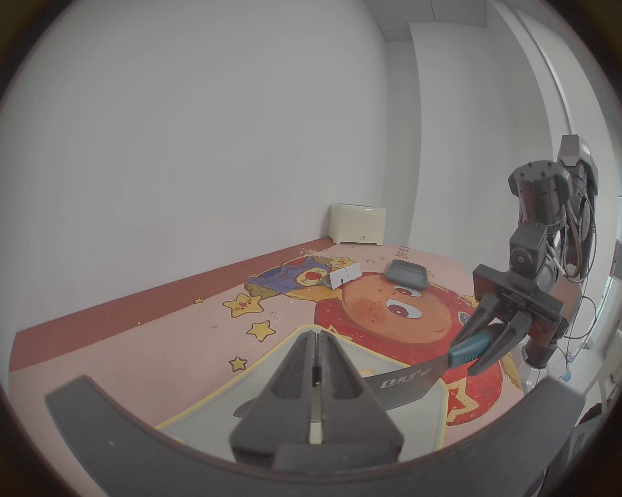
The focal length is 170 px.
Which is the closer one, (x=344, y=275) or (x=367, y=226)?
(x=344, y=275)

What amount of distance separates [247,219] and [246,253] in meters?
0.091

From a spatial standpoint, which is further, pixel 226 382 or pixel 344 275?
pixel 344 275

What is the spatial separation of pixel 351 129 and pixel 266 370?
972 mm

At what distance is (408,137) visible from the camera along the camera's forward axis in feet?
3.805

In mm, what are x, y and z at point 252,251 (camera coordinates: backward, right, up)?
(-446, -162, -10)

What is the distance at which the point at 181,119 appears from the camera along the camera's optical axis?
0.218 m

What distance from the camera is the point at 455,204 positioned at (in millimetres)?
1054

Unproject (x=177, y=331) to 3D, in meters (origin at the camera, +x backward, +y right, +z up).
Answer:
(-0.174, -0.180, -0.113)

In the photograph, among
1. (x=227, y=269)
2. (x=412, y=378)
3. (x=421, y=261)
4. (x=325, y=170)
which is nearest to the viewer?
(x=412, y=378)

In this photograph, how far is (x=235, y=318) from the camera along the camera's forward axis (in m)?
0.223

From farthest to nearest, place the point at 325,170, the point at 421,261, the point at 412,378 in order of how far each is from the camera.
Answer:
the point at 325,170 > the point at 421,261 > the point at 412,378

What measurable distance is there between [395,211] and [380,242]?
0.858 m

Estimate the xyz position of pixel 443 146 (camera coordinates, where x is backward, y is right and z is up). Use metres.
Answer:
(-0.973, 1.021, 0.791)

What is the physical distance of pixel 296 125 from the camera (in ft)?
1.511

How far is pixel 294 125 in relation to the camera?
452 mm

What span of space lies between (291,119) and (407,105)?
143.3 centimetres

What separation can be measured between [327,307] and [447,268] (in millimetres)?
497

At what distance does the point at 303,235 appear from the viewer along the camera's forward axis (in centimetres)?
62.3

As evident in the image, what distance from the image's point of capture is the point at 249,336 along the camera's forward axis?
194 millimetres

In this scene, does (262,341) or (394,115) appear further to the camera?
(394,115)

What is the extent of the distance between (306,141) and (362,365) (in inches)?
24.06

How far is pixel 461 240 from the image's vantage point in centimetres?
110.0
